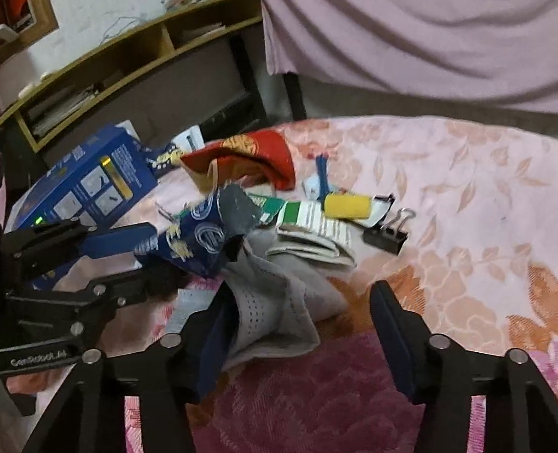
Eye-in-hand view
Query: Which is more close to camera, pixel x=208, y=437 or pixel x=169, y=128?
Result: pixel x=208, y=437
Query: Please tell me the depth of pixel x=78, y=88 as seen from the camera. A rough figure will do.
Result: 67 cm
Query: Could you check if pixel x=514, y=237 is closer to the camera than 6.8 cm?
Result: no
